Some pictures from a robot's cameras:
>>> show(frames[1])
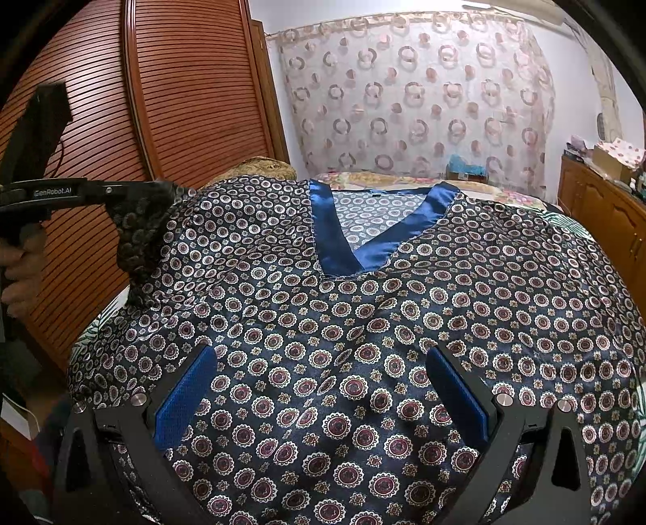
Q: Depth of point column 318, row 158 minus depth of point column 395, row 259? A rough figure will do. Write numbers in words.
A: Six feet
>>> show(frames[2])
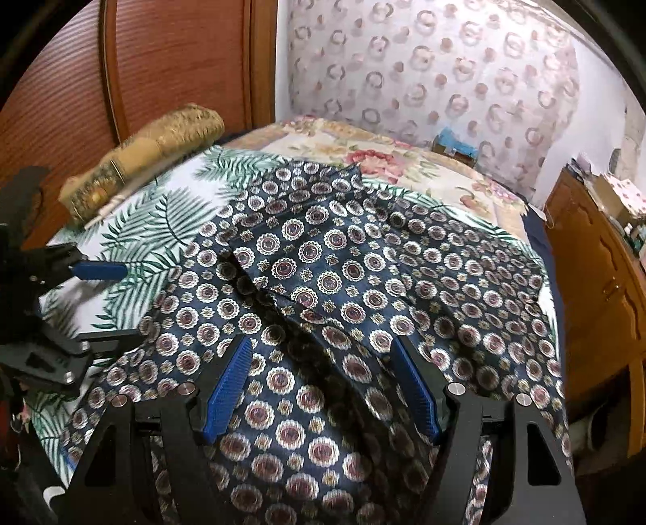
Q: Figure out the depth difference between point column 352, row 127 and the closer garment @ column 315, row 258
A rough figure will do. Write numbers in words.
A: Three feet
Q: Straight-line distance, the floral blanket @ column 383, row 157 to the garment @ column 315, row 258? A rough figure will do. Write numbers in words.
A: Three feet
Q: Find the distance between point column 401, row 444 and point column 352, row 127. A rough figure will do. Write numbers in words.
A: Five feet
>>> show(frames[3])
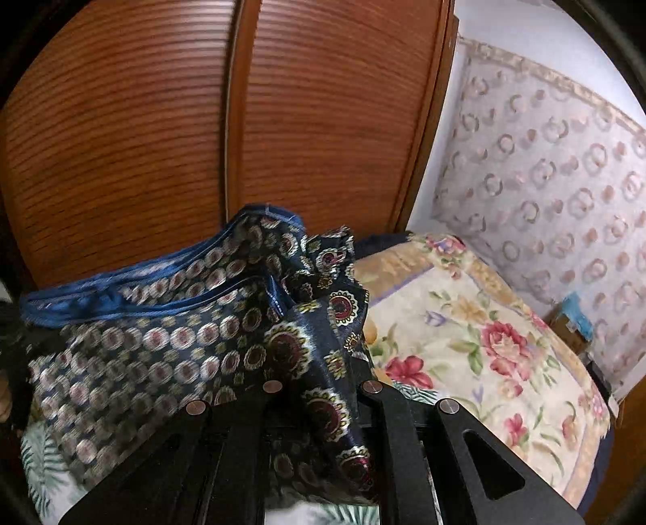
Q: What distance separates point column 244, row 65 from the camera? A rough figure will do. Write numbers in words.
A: One foot
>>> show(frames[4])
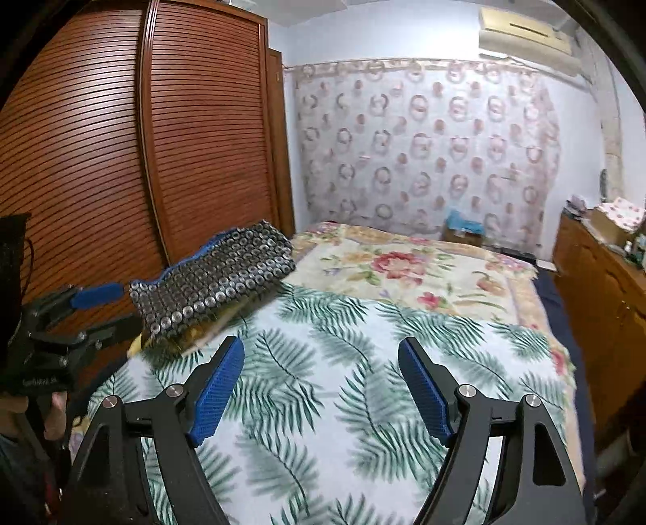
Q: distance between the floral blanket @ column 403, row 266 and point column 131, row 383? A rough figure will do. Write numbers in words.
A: Three feet
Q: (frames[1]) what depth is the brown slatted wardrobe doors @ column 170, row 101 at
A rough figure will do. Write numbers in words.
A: Two feet
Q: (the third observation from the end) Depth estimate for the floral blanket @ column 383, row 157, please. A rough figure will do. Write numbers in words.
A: Three feet
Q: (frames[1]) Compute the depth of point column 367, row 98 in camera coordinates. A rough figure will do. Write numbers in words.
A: Five feet
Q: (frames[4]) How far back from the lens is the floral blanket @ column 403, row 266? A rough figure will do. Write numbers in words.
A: Three feet
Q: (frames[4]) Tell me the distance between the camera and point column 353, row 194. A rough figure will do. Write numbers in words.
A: Seven feet
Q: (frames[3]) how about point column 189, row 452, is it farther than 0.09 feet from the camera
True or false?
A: True
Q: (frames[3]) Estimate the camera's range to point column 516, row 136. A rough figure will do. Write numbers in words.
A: Two feet
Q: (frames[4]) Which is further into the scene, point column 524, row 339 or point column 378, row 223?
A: Point column 378, row 223
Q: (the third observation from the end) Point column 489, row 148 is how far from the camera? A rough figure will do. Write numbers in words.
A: Four feet
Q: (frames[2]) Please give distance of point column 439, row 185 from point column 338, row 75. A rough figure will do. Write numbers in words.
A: Four feet
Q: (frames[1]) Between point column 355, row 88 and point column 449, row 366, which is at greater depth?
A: Point column 355, row 88
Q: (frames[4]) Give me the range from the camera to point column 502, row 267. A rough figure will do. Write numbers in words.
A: Three feet
